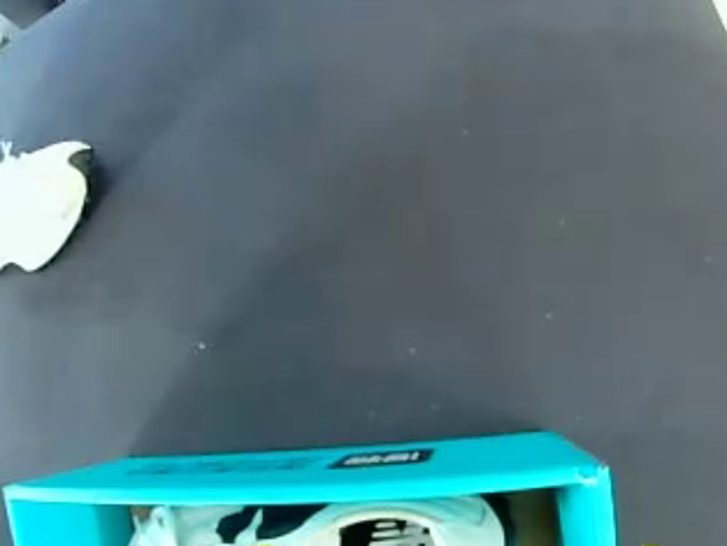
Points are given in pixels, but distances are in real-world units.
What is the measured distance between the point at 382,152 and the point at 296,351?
16.7 centimetres

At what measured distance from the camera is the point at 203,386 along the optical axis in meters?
0.375

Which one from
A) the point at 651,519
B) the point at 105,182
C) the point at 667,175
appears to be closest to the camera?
the point at 651,519

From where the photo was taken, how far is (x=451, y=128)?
37.5 centimetres

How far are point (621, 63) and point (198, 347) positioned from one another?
0.425 m

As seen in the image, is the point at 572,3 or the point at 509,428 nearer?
the point at 509,428

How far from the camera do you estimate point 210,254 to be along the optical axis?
1.308 ft

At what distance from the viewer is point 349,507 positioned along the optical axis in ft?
0.810

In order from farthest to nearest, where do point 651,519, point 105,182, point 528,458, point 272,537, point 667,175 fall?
1. point 105,182
2. point 667,175
3. point 651,519
4. point 272,537
5. point 528,458

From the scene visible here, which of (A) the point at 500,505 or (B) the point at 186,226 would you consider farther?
(B) the point at 186,226

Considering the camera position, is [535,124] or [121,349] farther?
[121,349]

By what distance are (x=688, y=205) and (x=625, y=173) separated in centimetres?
5.7

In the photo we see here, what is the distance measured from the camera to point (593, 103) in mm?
355

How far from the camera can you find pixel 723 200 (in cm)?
31.4

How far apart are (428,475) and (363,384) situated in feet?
0.476

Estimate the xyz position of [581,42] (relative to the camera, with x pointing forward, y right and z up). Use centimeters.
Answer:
(37.0, 17.7, 21.2)

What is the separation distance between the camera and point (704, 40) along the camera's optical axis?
0.348 m

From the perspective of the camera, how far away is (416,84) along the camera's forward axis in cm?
39.1

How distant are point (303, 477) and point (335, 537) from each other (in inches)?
1.77

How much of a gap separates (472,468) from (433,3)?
399mm

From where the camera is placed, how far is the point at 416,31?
0.405 meters

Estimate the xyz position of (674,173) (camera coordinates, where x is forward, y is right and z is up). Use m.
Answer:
(0.328, 0.238, 0.091)

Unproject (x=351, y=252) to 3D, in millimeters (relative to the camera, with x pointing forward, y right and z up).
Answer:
(369, -9, 16)
